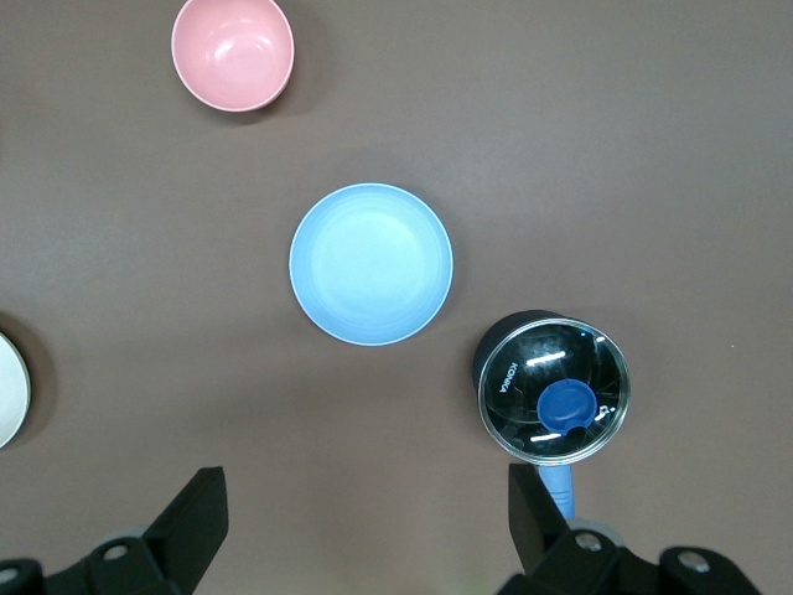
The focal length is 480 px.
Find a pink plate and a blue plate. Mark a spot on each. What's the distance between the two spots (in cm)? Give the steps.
Pink plate: at (232, 46), depth ~ 57.0 cm
Blue plate: at (369, 257), depth ~ 61.0 cm
Gap in the image plane ~ 29.8 cm
Depth gap = 61.0 - 57.0 = 4.0 cm
Straight-line distance = sqrt(gap in the image plane**2 + depth gap**2) = sqrt(29.8**2 + 4.0**2) = 30.1 cm
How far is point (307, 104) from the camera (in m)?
0.589
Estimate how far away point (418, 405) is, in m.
0.639
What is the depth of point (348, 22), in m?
0.573
